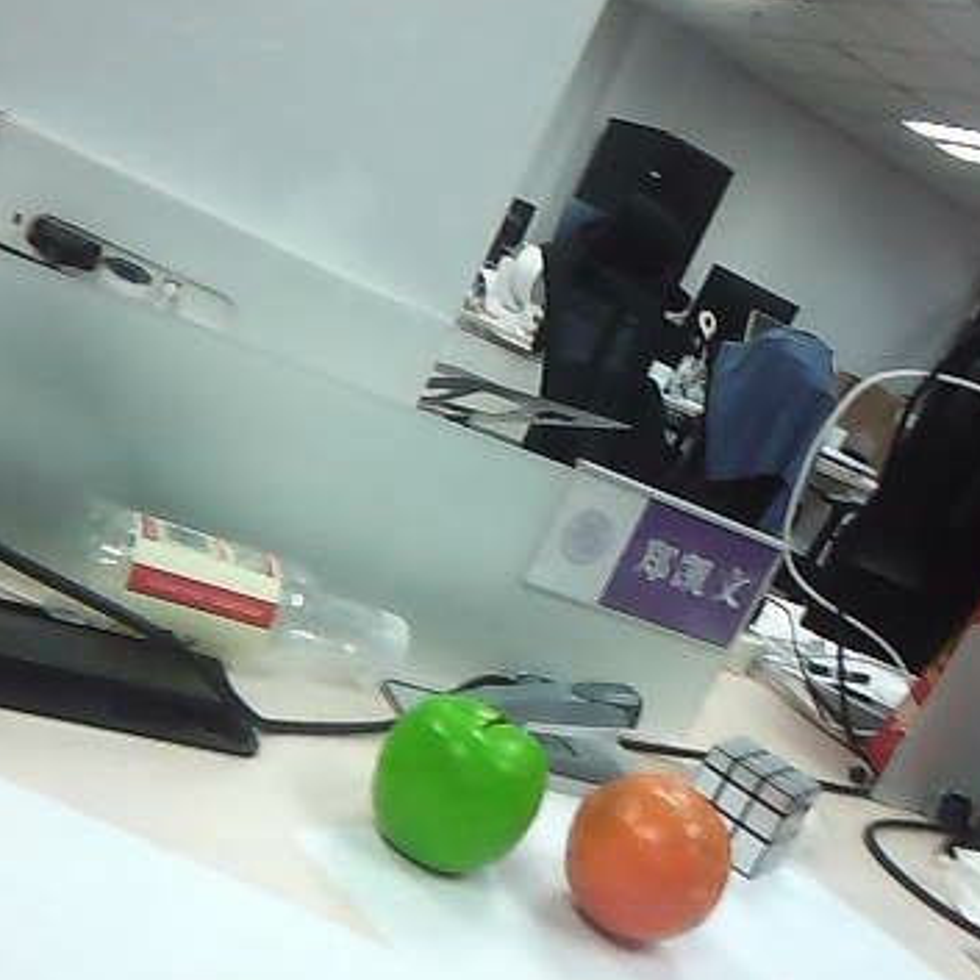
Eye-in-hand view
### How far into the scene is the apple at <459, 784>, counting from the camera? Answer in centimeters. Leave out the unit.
56.0

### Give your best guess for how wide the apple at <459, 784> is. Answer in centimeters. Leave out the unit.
7.6

